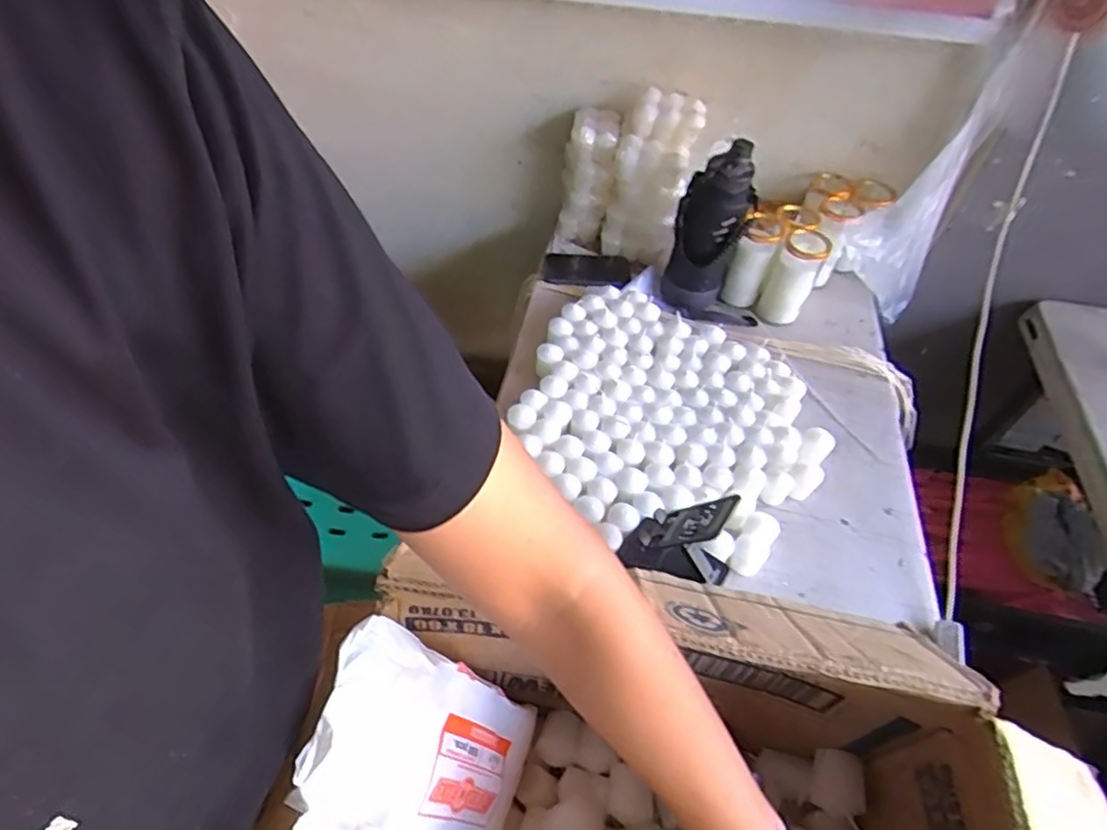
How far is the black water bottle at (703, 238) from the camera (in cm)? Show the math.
Edges: (745, 138), (673, 308)
Actual size ≈ 29.0 cm
Apparent size = sqrt((745 - 673)^2 + (308 - 138)^2) = 185 px
Focal length ≈ 640 px
Depth = focal length * actual size / apparent size = 640 * 29.0 / 185 = 100.3 cm
